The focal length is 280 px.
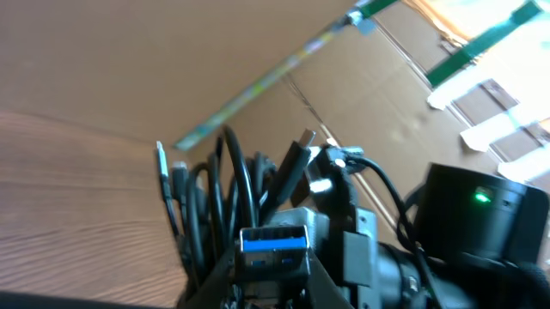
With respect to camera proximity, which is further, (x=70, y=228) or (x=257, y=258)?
(x=70, y=228)

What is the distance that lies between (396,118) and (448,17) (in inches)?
12.30

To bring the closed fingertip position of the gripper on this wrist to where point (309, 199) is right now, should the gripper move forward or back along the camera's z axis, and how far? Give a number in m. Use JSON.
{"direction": "forward", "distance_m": 0.121}

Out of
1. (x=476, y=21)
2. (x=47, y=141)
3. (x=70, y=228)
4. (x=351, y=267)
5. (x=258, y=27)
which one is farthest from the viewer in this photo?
(x=476, y=21)

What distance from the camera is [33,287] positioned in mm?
375

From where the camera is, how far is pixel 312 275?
6.8 centimetres

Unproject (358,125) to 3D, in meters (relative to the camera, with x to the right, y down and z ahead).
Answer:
(0.239, -0.084, 0.806)

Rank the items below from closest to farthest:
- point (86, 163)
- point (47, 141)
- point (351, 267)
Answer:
point (351, 267) < point (47, 141) < point (86, 163)

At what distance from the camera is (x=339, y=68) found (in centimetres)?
84.6

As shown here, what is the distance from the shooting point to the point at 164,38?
22.29 inches

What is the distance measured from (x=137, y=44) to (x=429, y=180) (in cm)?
56.4

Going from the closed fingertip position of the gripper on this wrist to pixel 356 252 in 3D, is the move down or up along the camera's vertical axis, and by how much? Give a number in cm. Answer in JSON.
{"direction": "down", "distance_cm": 1.9}

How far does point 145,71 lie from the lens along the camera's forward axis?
60.9 cm

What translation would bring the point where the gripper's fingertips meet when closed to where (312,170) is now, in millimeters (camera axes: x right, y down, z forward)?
(29, -22, 121)

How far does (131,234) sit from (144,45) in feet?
1.26

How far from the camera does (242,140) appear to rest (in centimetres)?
92.4

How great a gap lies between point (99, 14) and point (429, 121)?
2.551 ft

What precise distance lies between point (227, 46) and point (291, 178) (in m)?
0.64

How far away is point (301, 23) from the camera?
758 mm

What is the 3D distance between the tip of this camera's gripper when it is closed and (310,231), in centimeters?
8.1

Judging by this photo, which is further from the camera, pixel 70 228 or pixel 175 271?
pixel 175 271

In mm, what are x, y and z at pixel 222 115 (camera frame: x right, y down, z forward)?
(-182, -134, 947)

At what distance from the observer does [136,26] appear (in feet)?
1.68

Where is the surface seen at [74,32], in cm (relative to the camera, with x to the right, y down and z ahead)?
(-33.8, -20.6, 46.4)

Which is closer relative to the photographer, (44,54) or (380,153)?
(44,54)

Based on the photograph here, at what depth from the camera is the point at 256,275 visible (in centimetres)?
6.9

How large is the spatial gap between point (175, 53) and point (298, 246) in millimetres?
637
